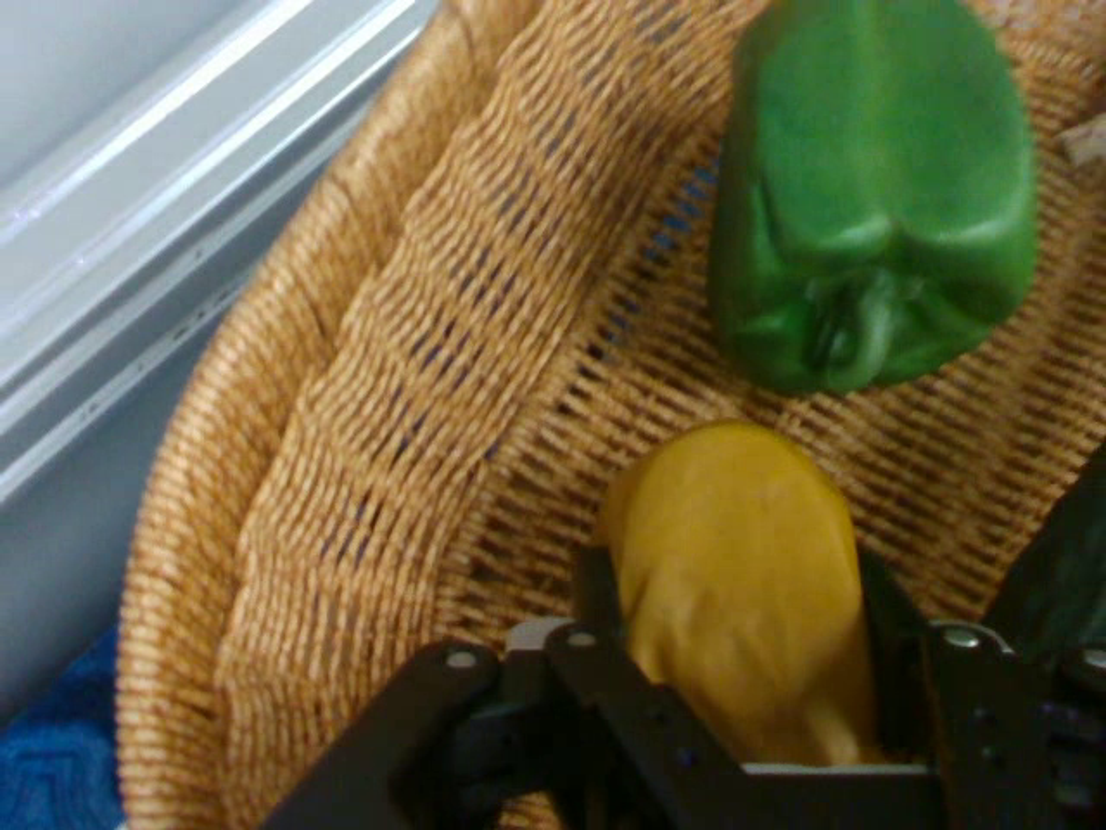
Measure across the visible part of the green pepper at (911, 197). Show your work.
True size: about 6.6 cm
Edges: (718, 197), (1036, 197)
Apparent size = 1036 - 718 = 318 px
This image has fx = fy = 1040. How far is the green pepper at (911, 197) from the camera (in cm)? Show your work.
Depth = focal length * true size / apparent size = 1040 * 6.6 / 318 = 21.6 cm
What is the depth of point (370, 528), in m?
0.24
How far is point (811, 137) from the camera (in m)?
0.23
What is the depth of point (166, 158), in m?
0.33
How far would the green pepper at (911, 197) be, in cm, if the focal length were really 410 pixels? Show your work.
Depth = focal length * true size / apparent size = 410 * 6.6 / 318 = 8.5 cm
